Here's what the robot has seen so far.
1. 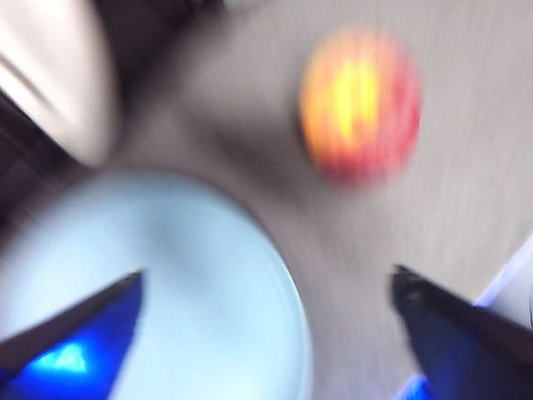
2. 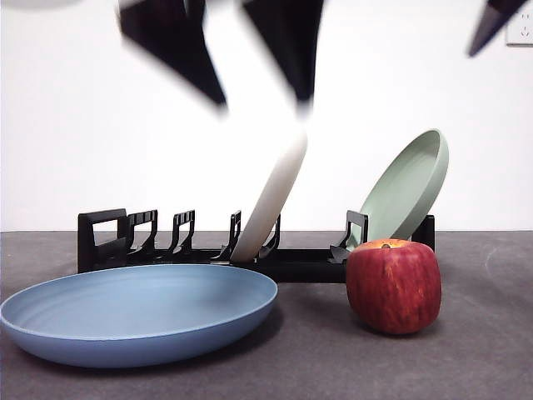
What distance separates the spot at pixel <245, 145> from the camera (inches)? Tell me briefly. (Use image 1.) The spot at pixel <245, 145> sits about 12.2 inches away.
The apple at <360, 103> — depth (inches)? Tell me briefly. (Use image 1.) 9.2 inches or so.
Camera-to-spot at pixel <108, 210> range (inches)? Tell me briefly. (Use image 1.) It's 12.5 inches away.
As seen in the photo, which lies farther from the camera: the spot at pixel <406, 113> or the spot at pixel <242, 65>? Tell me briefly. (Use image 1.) The spot at pixel <242, 65> is farther.
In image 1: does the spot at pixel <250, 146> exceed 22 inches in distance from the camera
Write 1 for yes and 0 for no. 0
